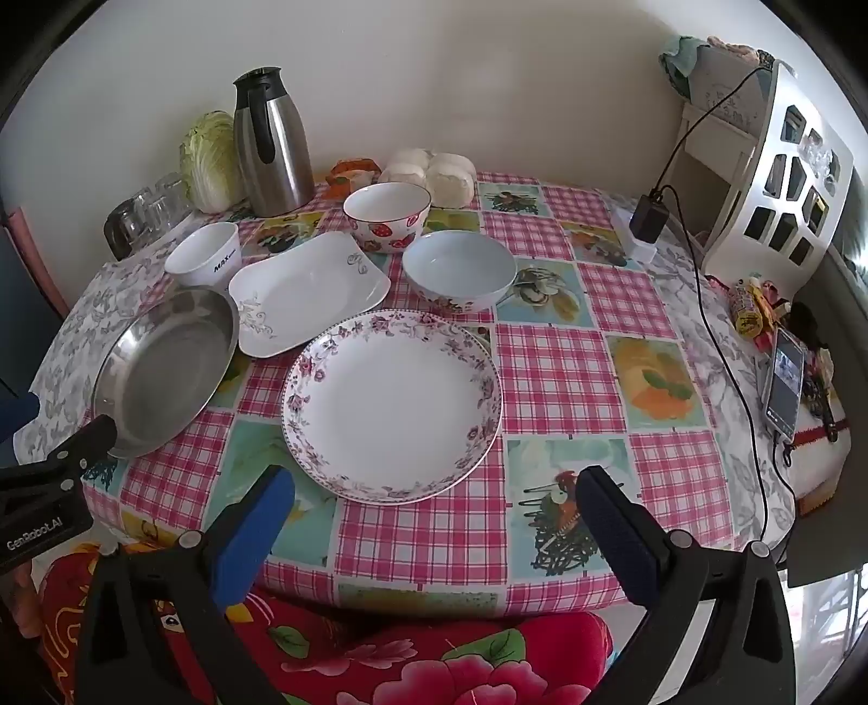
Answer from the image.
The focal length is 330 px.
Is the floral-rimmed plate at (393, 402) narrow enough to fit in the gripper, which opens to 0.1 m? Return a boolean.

False

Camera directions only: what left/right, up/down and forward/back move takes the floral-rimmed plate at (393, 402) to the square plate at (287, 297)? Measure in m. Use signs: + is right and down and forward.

-0.135, -0.113, 0.074

